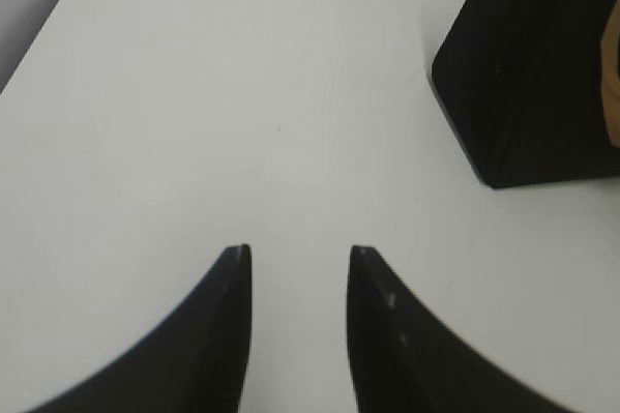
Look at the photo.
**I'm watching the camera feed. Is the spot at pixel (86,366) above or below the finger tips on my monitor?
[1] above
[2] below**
[2]

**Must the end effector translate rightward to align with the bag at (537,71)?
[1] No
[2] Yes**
[2]

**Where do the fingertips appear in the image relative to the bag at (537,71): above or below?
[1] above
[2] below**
[2]

